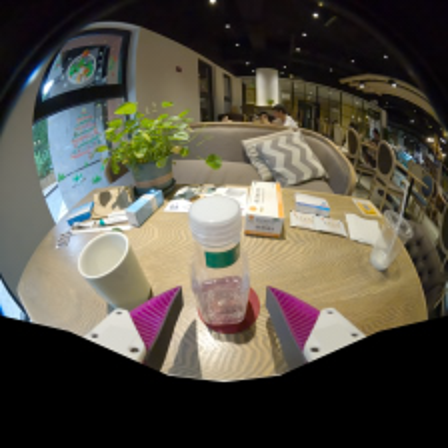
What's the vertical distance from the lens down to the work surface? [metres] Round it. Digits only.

0.23

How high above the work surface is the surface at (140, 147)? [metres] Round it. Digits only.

0.16

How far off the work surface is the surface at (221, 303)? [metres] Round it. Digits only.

0.07

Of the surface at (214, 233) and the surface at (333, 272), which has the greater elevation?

surface at (214, 233)

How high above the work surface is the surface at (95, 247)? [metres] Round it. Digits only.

0.09

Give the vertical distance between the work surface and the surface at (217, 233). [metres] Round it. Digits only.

0.16

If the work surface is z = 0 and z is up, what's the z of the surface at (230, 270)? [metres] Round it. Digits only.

0.12

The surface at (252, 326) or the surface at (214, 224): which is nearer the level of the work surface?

surface at (252, 326)

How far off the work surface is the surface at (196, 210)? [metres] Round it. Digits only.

0.17

